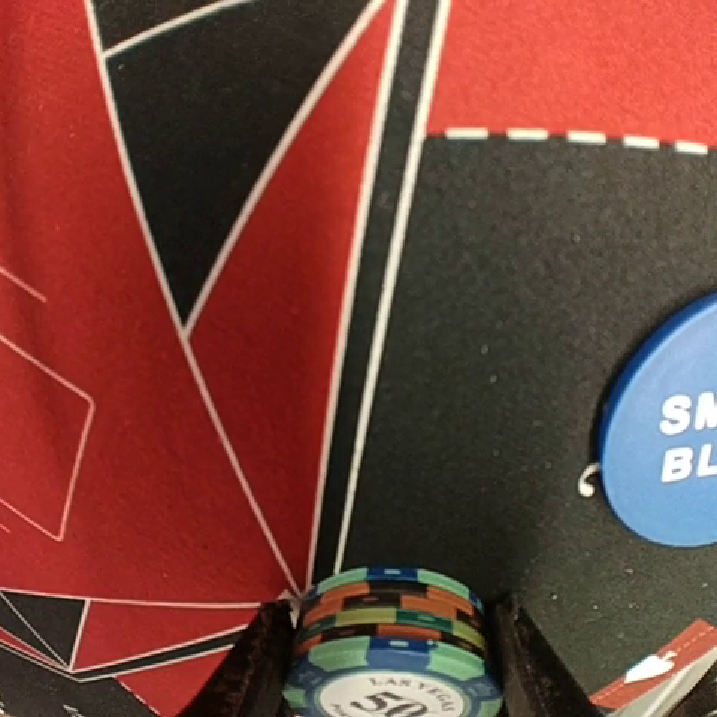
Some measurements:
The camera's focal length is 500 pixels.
Can you tell me the distance from the gripper's fingers to the chip at (359, 675)?
[A] 0.2 inches
[B] 0.8 inches
[C] 0.4 inches
=> B
